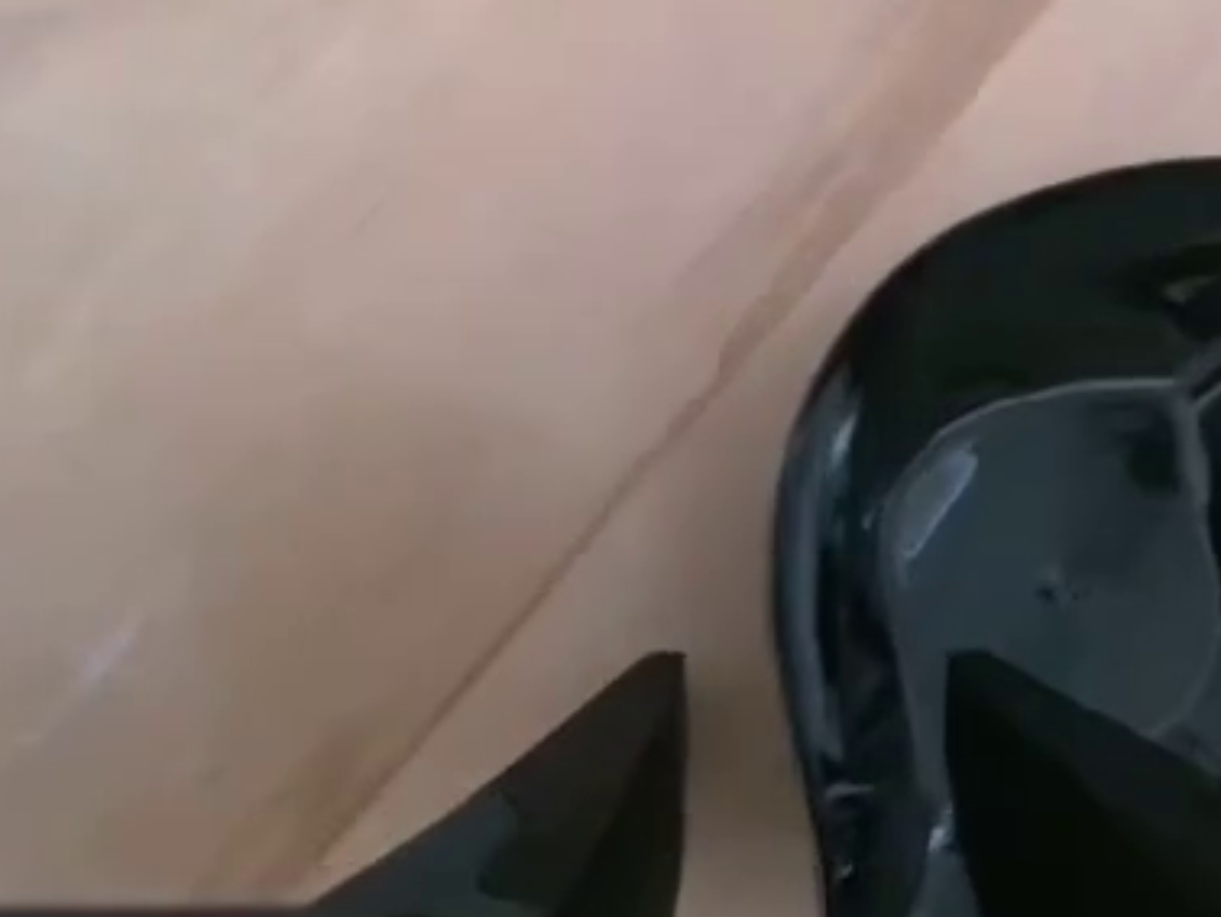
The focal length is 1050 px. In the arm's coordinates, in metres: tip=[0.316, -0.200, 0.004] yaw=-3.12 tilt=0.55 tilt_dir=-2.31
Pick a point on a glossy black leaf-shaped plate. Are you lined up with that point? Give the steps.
Glossy black leaf-shaped plate: at (1144, 549)
Going straight down, the gripper lands at: (824, 707)
Gap right in the image ~ 0.023 m
Gap up in the image ~ 0.016 m
Image right, in the arm's axes = (cos(yaw), sin(yaw)) = (cos(-3.12), sin(-3.12)) = (-1.000, -0.022)
Image up, in the arm's axes = (-sin(yaw), cos(yaw)) = (0.022, -1.000)
Move = gap right * image right + gap up * image up = 0.023 * (-1.000, -0.022) + 0.016 * (0.022, -1.000) = (-0.023, -0.017) m
Target = tip + move = (0.316, -0.200) + (-0.023, -0.017) = (0.293, -0.217) m
Length of the move = sqrt((-0.023)**2 + (-0.017)**2) = 0.029 m
Lined up (within 0.02 m)? 0.029 >= 0.02, so no
